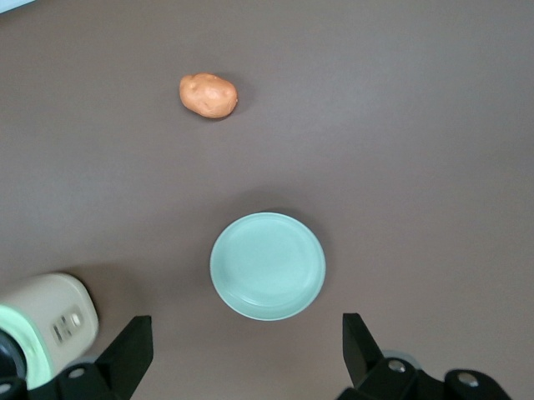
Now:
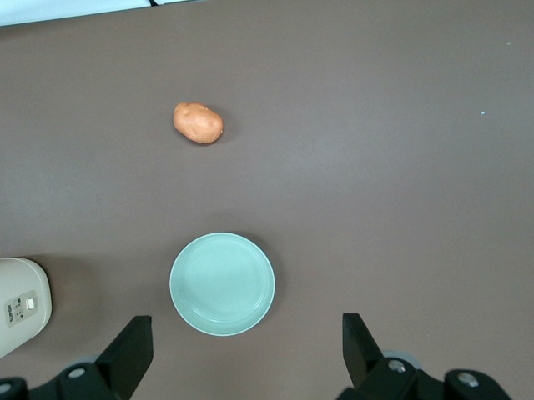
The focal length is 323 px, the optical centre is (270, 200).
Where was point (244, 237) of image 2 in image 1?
[281, 213]
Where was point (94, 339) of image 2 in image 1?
hidden
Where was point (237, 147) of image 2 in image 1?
[257, 115]
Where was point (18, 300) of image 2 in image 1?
[62, 318]
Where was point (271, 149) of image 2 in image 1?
[296, 110]
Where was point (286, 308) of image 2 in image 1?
[339, 281]
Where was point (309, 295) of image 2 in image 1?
[362, 264]
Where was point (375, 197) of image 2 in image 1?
[422, 145]
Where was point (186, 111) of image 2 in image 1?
[193, 84]
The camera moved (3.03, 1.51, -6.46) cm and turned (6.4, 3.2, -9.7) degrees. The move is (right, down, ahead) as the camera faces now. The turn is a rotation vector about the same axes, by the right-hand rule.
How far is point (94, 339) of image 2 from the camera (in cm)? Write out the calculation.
Same point in image 1: hidden, so can't triangulate
Depth by eye ≈ 63.4 cm
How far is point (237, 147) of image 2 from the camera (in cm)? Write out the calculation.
Same point in image 1: (257, 115)
Lens distortion: small
Without the rotation = (257, 115) rotated by (-6.4, -3.2, 9.7) degrees = (251, 150)
Disparity in x = 251 − 237 = 14 px
Pixels from centre = 251 − 270 = -19 px
Depth = (focal length × move right − pixels from centre × move ahead) / disparity = (323 × 3.03 − (-19) × (-6.46)) / 14 = (978.69 − 122.74) / 14 = 855.95 / 14 = 61.1 cm
